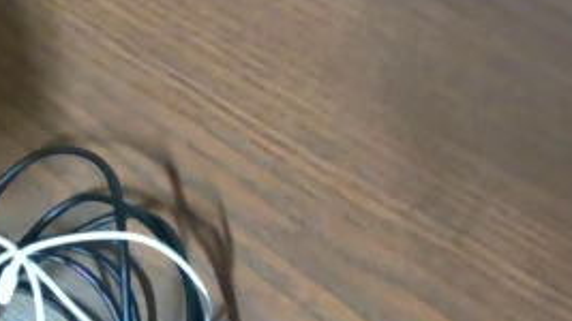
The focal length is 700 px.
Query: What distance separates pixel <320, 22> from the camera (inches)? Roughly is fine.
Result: I'd estimate 15 in.
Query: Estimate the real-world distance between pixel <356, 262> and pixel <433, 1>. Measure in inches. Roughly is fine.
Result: Somewhere around 6 in.
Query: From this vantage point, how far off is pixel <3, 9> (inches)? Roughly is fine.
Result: Roughly 15 in.
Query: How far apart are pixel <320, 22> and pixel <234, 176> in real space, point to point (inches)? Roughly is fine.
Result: roughly 4 in
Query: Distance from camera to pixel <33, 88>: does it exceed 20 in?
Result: No
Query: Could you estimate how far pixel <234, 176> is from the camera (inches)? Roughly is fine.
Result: 14 in, roughly.
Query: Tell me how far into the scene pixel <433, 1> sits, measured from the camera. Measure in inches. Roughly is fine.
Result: I'd estimate 15 in.
